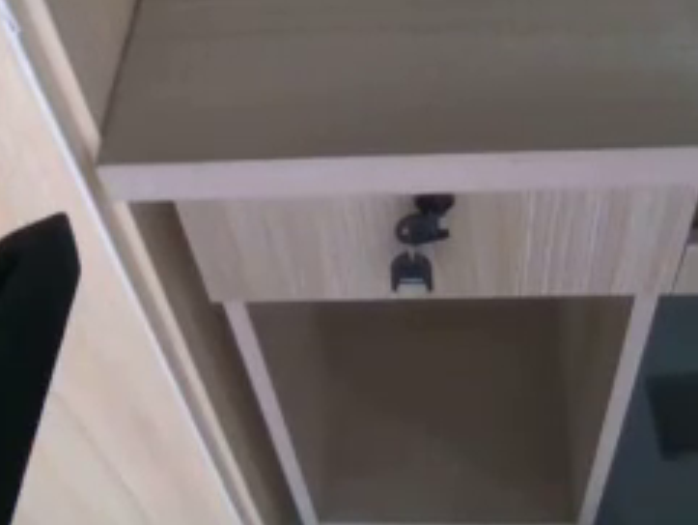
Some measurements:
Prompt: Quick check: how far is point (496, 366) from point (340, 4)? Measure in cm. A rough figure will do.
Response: Estimated: 59 centimetres.

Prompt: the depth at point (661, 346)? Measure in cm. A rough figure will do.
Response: 121 centimetres, roughly.

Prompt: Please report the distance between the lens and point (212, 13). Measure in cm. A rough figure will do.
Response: Roughly 56 centimetres from the viewpoint.

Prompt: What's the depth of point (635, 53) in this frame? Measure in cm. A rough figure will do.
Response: Maybe 51 centimetres.

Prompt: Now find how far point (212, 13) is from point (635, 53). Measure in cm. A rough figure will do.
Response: It comes to 24 centimetres.

